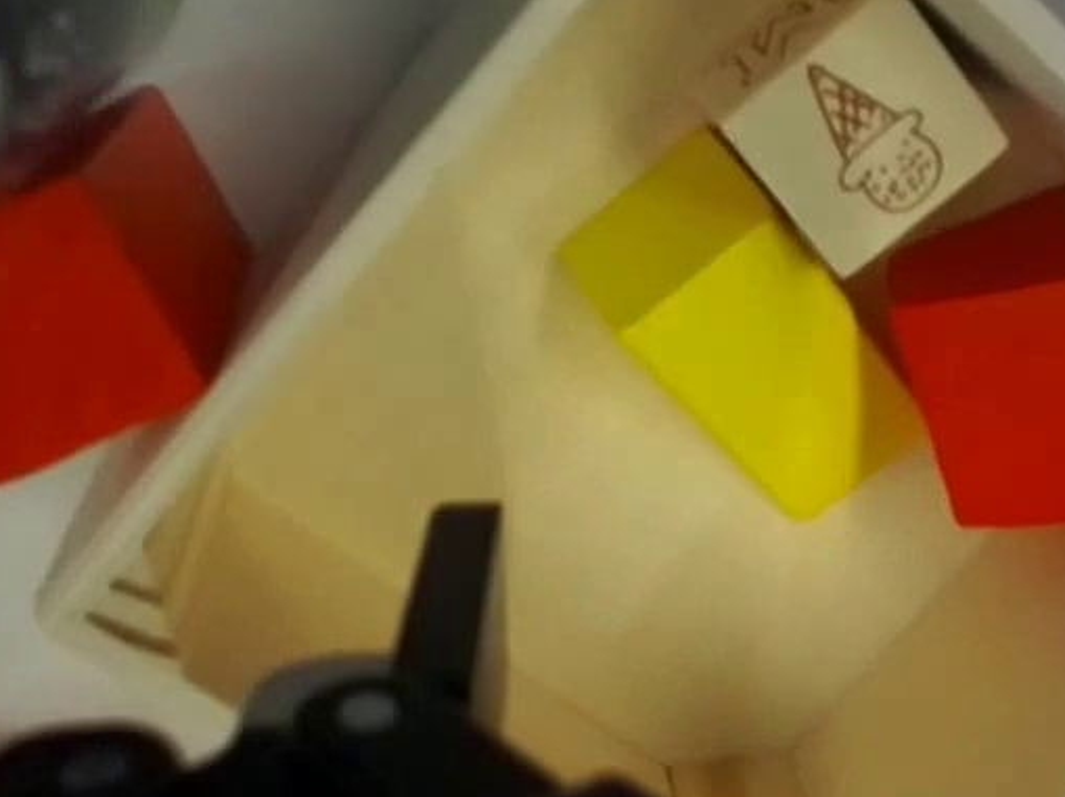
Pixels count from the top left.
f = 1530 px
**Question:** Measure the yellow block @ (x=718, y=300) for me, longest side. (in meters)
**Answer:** The estimated length of the yellow block @ (x=718, y=300) is 0.056 m.

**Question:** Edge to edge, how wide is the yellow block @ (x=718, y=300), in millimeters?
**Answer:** The breadth of the yellow block @ (x=718, y=300) is about 27 mm.

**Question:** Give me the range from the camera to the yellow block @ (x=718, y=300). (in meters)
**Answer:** The yellow block @ (x=718, y=300) appears at a camera distance of 0.212 m.

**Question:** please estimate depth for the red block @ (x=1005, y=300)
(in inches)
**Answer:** From the lens, the red block @ (x=1005, y=300) is about 8.4 in away.

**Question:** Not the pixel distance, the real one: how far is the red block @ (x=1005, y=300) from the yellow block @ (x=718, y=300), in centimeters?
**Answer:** The red block @ (x=1005, y=300) and the yellow block @ (x=718, y=300) sit about 4.0 cm from each other.

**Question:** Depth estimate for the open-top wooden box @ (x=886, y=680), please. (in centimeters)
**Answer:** The open-top wooden box @ (x=886, y=680) is at a depth of 26.5 cm.

